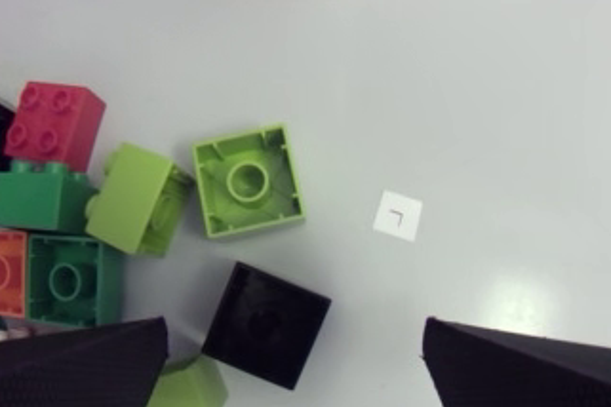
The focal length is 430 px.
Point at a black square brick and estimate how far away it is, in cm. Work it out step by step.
Position in the image: (267, 324)
Opposite edges: (218, 306), (311, 345)
Size in the image = √((311 - 218)² + (345 - 306)²) = 101 px
Real size ≈ 3.1 cm
Depth = focal length · real size / size in the image = 430 · 3.1 / 101 = 13.2 cm
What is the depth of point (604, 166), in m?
0.158
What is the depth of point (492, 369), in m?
0.080
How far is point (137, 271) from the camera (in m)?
0.154
